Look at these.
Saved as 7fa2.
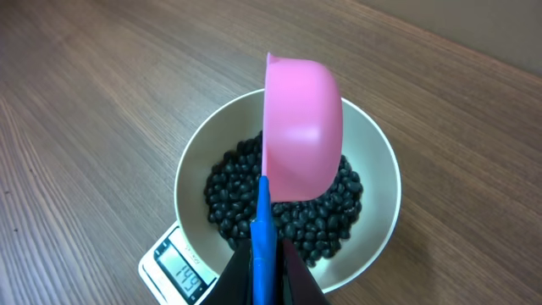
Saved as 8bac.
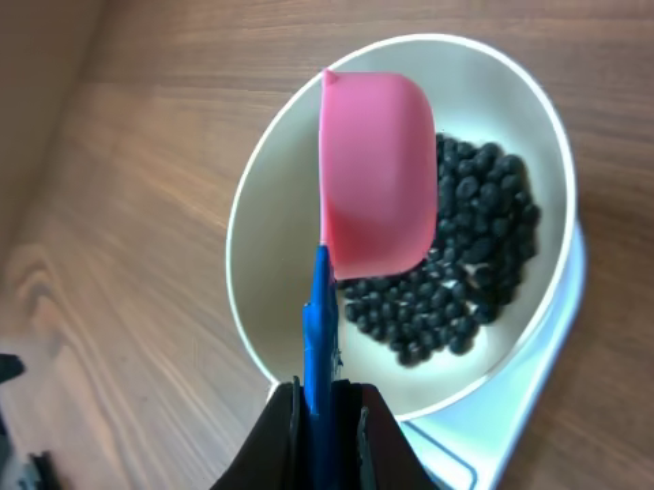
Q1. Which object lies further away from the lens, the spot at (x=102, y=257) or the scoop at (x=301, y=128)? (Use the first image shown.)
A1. The spot at (x=102, y=257)

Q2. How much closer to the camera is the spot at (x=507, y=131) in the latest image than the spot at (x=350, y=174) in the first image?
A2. 4.6 centimetres

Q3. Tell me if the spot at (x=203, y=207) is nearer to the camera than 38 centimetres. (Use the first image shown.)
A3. Yes

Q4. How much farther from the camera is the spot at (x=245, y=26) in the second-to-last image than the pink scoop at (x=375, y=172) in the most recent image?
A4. 32.3 centimetres

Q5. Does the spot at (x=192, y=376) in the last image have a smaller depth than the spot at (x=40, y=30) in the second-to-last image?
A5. Yes

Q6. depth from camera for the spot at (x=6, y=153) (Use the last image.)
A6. 72.9 centimetres

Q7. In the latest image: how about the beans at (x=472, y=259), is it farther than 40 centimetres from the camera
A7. No

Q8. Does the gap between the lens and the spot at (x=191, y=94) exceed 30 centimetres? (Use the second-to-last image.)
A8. Yes

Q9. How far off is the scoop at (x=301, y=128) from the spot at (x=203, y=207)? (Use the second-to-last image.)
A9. 16.0 centimetres

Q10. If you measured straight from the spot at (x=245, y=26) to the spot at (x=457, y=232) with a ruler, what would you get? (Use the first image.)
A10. 40.1 centimetres

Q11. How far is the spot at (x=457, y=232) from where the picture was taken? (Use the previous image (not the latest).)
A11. 26.3 centimetres

